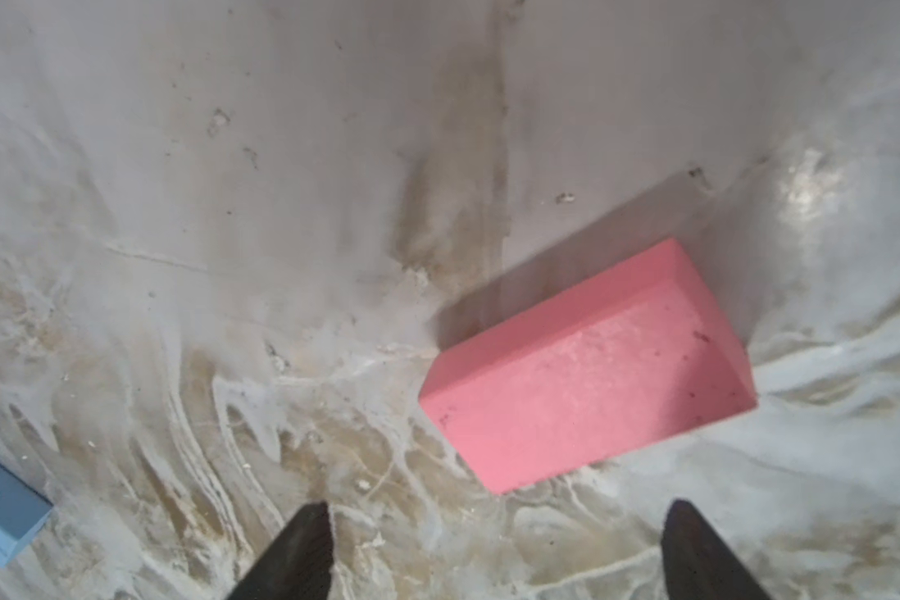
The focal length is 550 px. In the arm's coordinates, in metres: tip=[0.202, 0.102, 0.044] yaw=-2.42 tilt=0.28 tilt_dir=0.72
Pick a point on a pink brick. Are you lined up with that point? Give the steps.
Pink brick: at (616, 365)
Going straight down, the gripper lands at: (528, 443)
Error right in the image ≈ 0.015 m
Error up in the image ≈ 0.022 m
Image right, in the arm's axes = (cos(yaw), sin(yaw)) = (cos(-2.42), sin(-2.42)) = (-0.751, -0.661)
Image up, in the arm's axes = (-sin(yaw), cos(yaw)) = (0.661, -0.751)
Move = error right × image right + error up × image up = 0.015 × (-0.751, -0.661) + 0.022 × (0.661, -0.751) = (0.003, -0.026) m
New position = tip + move = (0.202, 0.102) + (0.003, -0.026) = (0.205, 0.076) m
Distance to move = √(0.003² + (-0.026)²) = 0.026 m
Lined up (within 0.02 m)? 0.026 ≥ 0.02, so no
